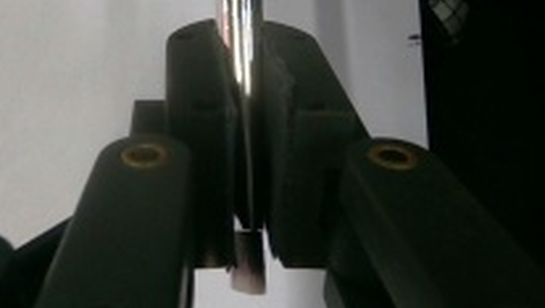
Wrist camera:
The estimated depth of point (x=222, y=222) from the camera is 8.7cm.
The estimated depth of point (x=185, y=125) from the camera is 8.1cm.
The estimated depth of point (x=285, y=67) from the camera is 9.0cm.
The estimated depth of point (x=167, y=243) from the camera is 6.1cm.
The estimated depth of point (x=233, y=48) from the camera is 9.9cm.
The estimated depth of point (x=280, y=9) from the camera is 16.2cm.
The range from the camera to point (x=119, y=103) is 16.2cm.
